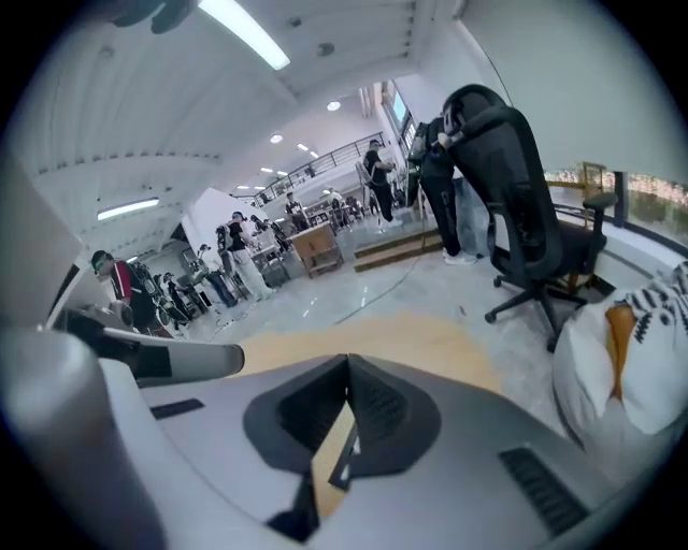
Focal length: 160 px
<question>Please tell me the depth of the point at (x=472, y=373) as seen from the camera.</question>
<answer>The depth is 9.8 in.</answer>
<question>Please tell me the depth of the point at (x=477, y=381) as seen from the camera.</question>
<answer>The depth is 9.1 in.</answer>
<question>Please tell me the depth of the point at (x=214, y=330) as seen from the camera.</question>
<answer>The depth is 88.5 in.</answer>
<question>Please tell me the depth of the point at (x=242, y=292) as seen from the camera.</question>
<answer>The depth is 128.5 in.</answer>
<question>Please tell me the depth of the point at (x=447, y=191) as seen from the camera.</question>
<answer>The depth is 48.0 in.</answer>
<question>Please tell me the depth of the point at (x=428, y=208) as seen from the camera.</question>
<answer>The depth is 84.5 in.</answer>
